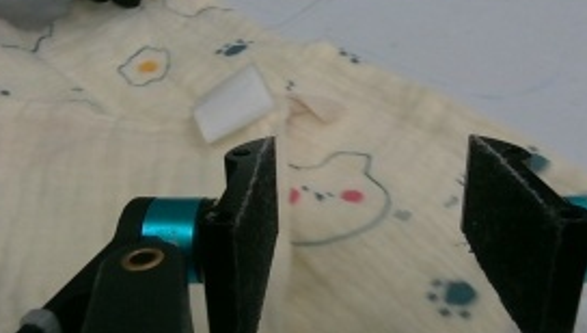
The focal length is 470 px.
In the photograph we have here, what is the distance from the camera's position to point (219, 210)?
0.08 metres

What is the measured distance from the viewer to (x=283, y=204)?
0.18 metres

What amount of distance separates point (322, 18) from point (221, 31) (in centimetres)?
5.7

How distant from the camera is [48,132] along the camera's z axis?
201mm

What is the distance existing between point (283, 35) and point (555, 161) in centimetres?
14.8

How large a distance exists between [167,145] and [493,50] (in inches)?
6.41

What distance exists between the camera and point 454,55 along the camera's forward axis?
22.9 centimetres

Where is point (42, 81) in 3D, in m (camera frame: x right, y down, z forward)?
(-0.122, -0.042, 0.234)

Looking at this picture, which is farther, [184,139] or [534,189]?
[184,139]

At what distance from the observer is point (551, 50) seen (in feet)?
0.73

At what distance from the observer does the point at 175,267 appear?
0.07 meters

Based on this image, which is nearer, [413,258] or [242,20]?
[413,258]

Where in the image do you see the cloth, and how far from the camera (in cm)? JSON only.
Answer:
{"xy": [29, 200], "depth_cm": 18.3}

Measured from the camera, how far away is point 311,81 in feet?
0.75

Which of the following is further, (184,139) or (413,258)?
(184,139)

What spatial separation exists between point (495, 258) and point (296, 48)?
180mm

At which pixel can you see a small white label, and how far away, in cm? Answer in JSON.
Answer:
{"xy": [234, 111], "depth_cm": 19.8}

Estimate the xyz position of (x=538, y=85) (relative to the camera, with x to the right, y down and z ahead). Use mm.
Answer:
(114, -38, 210)

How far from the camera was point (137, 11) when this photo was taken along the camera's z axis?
0.28 m
